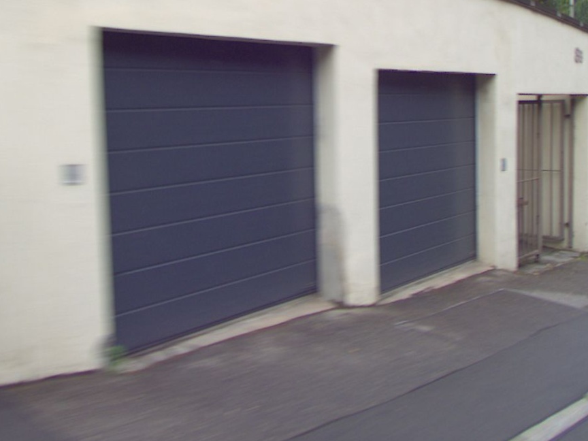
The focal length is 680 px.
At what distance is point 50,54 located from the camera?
4028 millimetres

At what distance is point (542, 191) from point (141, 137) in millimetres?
6878

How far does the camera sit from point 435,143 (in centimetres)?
784

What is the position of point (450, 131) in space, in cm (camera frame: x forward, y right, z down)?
(804, 182, -101)

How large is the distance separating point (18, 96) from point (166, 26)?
1.23 m

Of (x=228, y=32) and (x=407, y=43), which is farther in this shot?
(x=407, y=43)

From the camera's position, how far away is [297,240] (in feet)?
20.4

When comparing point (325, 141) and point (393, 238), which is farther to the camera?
point (393, 238)

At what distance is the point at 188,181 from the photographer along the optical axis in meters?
5.18

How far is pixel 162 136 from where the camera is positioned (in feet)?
16.2

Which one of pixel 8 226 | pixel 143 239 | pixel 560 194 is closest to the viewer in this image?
pixel 8 226

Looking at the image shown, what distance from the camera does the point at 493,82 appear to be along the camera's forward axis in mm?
8374

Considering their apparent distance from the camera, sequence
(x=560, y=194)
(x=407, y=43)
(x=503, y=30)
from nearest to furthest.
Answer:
(x=407, y=43) → (x=503, y=30) → (x=560, y=194)

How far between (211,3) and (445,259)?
14.6 ft

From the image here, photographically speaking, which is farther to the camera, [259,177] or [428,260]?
[428,260]

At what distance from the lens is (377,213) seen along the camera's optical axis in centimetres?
669

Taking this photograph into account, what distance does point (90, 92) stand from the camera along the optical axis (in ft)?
13.9

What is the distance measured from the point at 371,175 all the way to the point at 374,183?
93 millimetres

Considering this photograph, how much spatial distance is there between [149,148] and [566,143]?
311 inches

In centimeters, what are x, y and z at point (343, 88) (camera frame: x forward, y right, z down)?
(616, 44, -116)

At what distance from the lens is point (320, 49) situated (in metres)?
6.20

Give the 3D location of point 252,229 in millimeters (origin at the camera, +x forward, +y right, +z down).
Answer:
(5724, -352, 73)

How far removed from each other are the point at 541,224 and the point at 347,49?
5.13 metres
